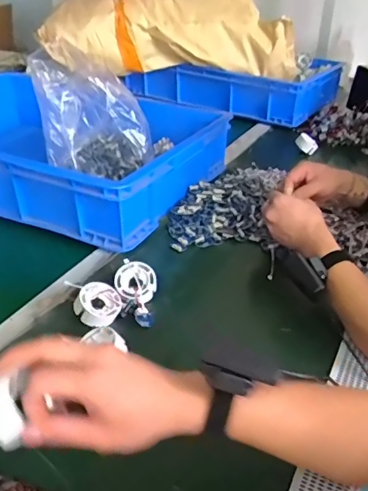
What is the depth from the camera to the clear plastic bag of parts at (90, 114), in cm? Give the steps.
Edge pixels: (84, 57), (84, 173)
Actual span across the line of sight: about 20.9 cm
Span in pixels = 173 - 57 = 116 px
Focal length: about 460 px
Distance = focal length * actual span / span in pixels = 460 * 20.9 / 116 = 82.9 cm
